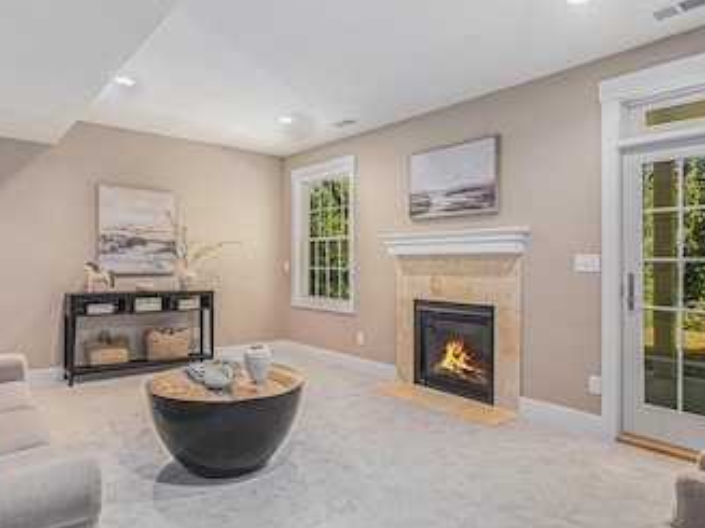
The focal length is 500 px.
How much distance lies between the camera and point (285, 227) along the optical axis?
6307 mm

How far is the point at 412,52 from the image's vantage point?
334cm

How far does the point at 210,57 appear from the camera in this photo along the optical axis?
3.35 metres

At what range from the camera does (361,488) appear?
255cm

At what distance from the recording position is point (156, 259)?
526cm

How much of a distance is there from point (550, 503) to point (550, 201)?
210 cm

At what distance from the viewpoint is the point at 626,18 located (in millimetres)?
2933

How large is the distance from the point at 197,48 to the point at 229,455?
2504 millimetres

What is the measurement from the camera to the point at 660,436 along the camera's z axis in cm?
325

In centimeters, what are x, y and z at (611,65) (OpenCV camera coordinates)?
(168, -130, 342)

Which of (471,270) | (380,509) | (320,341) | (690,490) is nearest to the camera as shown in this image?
(690,490)

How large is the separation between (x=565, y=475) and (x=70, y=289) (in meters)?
4.49

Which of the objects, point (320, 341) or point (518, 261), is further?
point (320, 341)

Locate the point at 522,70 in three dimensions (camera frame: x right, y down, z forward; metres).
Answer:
(1.19, -1.37, 3.66)

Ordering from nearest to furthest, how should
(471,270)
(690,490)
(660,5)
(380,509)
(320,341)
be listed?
(690,490) < (380,509) < (660,5) < (471,270) < (320,341)

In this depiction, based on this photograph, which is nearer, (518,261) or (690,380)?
(690,380)

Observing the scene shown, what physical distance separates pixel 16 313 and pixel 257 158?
10.2ft

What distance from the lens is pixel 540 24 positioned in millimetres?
2989

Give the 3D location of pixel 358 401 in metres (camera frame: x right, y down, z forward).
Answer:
(0.03, 1.13, 4.10)

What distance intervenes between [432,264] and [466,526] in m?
2.63

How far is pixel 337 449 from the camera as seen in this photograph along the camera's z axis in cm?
306

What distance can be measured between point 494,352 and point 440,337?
2.03 feet

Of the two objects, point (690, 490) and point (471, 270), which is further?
point (471, 270)
